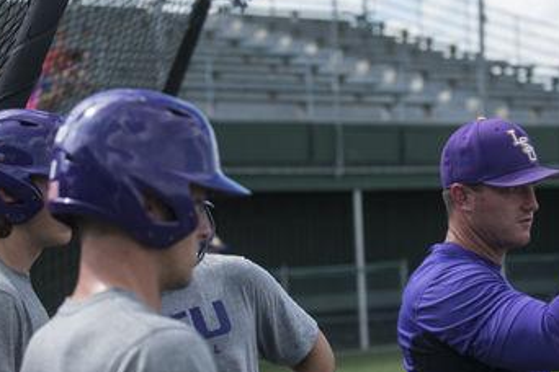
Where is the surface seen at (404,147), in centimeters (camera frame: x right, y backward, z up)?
(203, -2484, 62)

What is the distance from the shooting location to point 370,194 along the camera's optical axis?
2655 centimetres

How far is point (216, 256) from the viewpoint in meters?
4.42

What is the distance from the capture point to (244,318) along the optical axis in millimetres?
4315

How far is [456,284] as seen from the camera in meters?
4.12

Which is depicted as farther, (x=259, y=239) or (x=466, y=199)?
(x=259, y=239)

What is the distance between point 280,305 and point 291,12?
24.5 metres

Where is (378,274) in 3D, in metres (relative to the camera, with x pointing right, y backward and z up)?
(1.53, -23.70, -1.38)

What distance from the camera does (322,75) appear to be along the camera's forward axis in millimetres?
28285

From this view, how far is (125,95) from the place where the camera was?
289 cm

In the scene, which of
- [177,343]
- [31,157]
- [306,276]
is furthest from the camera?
[306,276]

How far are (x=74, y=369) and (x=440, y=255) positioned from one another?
6.09ft

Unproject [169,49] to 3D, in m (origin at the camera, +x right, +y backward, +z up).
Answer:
(-0.52, -7.21, 0.64)

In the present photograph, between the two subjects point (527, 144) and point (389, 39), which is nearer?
point (527, 144)

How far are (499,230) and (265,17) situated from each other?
24.8 metres

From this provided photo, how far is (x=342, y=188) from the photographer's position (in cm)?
2397

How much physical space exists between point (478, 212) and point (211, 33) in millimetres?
23111

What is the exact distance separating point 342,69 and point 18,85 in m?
24.6

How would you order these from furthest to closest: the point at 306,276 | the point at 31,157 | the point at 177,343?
the point at 306,276, the point at 31,157, the point at 177,343

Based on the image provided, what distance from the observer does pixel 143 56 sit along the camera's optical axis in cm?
734

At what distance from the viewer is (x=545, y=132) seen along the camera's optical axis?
27.1m

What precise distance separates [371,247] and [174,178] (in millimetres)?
23752
